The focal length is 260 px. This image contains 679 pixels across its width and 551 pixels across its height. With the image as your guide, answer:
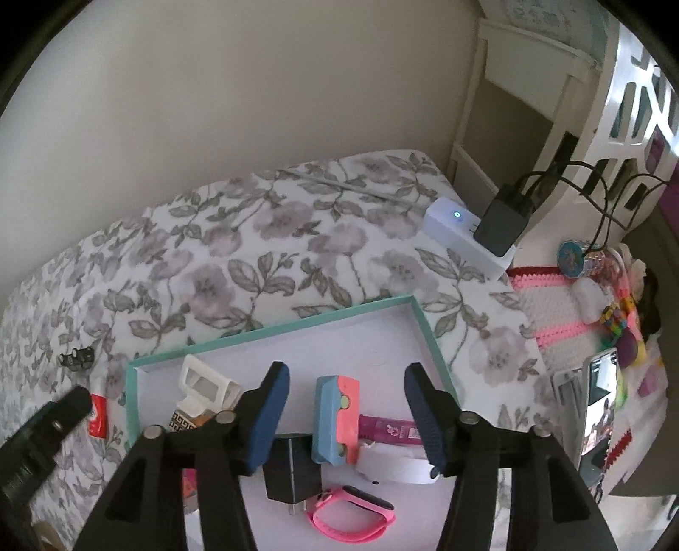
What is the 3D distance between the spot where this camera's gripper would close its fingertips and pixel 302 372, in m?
0.102

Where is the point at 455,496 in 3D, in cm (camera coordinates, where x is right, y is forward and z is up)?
(2.5, 4.3, -4.5)

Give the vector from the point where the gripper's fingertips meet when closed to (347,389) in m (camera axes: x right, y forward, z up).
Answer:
(0.001, 0.059, -0.031)

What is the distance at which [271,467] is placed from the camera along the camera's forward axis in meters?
0.148

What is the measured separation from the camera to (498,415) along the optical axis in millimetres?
199

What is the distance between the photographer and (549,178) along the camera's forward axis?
0.187m

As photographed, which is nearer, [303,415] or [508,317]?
[303,415]

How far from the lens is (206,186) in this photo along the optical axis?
351mm

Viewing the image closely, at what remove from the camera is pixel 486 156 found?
0.350 meters

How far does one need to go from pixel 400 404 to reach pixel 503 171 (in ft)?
1.212

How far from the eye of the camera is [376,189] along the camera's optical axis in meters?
0.336

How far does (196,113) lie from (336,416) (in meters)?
0.442

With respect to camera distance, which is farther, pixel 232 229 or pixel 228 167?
pixel 228 167

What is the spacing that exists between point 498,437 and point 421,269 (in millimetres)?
232

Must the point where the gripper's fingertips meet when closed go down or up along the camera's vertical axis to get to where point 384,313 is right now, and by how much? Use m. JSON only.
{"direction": "up", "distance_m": 0.024}

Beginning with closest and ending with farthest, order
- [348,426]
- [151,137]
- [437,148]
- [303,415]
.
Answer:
[348,426] → [303,415] → [151,137] → [437,148]

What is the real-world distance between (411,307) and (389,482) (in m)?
0.157

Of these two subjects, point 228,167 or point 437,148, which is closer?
point 228,167

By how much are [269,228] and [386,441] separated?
0.861ft

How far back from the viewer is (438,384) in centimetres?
20.8

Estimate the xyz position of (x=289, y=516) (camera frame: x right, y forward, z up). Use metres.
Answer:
(-0.046, 0.159, -0.183)

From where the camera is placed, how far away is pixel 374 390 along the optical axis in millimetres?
213

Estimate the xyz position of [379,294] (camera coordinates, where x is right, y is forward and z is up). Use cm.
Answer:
(3.5, 25.8, 0.4)

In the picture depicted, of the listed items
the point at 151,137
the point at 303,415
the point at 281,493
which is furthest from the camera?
the point at 151,137

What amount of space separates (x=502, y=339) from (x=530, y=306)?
80 mm

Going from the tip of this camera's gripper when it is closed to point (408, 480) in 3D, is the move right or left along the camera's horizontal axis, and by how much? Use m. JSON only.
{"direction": "right", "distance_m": 0.041}

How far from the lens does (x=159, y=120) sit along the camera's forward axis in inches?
10.13
